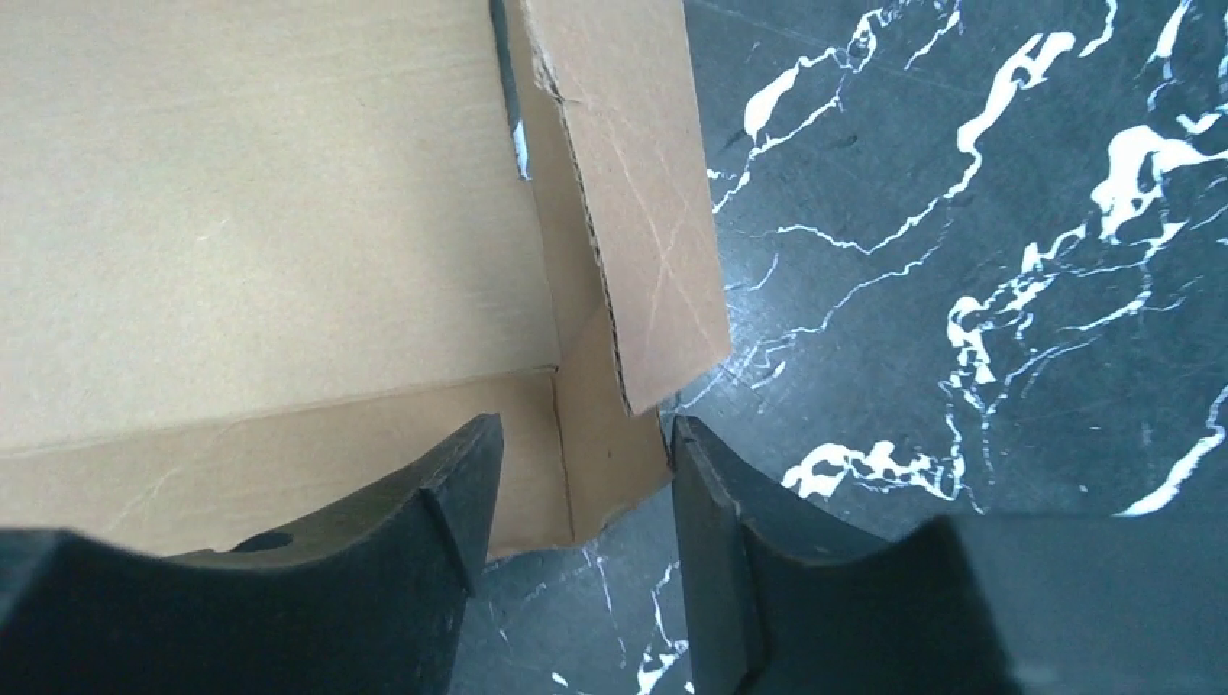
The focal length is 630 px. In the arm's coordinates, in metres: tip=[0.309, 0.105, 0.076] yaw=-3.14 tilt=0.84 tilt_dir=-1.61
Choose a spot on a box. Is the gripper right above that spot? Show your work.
Box: at (300, 285)
Going straight down, the gripper lands at: (580, 410)
Gap right in the picture ≈ -0.091 m
Gap up in the picture ≈ 0.038 m
Picture right, in the arm's axes = (cos(yaw), sin(yaw)) = (cos(-3.14), sin(-3.14)) = (-1.000, -0.002)
Picture up, in the arm's axes = (-sin(yaw), cos(yaw)) = (0.002, -1.000)
Move = gap right × picture right + gap up × picture up = -0.091 × (-1.000, -0.002) + 0.038 × (0.002, -1.000) = (0.091, -0.038) m
New position = tip + move = (0.309, 0.105) + (0.091, -0.038) = (0.400, 0.067) m
Length of the move = √(0.091² + (-0.038)²) = 0.099 m
Lined up (within 0.02 m)? 0.099 ≥ 0.02, so no
